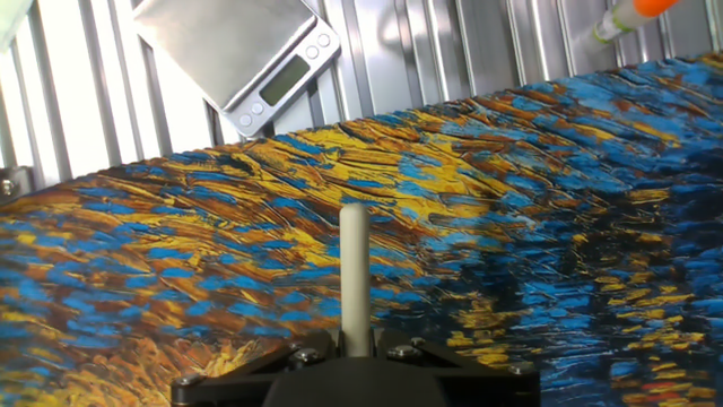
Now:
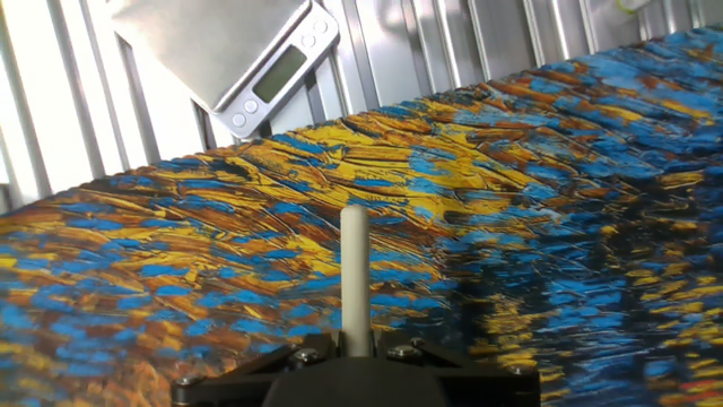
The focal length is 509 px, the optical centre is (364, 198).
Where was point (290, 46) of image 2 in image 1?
[296, 56]
